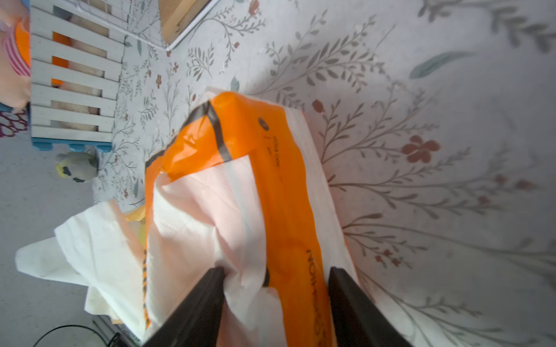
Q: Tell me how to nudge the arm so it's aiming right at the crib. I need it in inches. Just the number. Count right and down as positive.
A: -12.9, -5.5
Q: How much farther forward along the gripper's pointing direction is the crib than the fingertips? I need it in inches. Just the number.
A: 10.6
